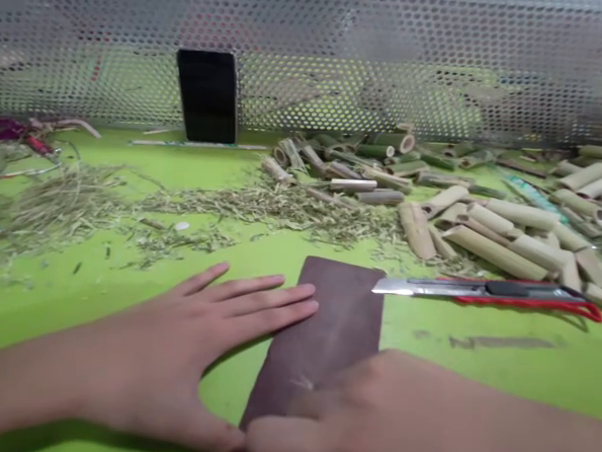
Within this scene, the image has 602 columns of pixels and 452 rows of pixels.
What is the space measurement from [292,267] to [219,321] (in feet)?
0.328

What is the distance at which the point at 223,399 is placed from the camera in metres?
0.228

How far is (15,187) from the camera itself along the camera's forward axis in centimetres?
34.9

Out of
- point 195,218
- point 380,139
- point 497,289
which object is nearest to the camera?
point 497,289

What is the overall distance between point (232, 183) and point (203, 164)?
0.221 feet

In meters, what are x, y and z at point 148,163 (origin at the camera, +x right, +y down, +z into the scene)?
(-0.207, -0.112, 0.420)

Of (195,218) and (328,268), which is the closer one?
(328,268)

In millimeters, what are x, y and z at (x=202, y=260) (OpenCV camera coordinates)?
(-93, 41, 311)

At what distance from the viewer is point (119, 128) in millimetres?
484

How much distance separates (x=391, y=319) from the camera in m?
0.283

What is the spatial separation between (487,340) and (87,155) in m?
0.519

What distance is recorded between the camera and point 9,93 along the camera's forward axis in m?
0.664

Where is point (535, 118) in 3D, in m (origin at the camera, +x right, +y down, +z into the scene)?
(0.395, -0.241, 0.522)

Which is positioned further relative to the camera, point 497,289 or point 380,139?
point 380,139

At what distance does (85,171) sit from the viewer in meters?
0.384

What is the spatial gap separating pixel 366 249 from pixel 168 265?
0.629ft

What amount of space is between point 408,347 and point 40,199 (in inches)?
15.76

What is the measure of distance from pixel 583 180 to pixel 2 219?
685 millimetres

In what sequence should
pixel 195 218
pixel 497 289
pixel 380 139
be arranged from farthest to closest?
pixel 380 139
pixel 195 218
pixel 497 289

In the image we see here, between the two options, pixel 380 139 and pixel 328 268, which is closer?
pixel 328 268

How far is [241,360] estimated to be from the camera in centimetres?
24.8

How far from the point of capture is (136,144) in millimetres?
448

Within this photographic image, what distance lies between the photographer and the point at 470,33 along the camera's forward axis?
1.349 ft
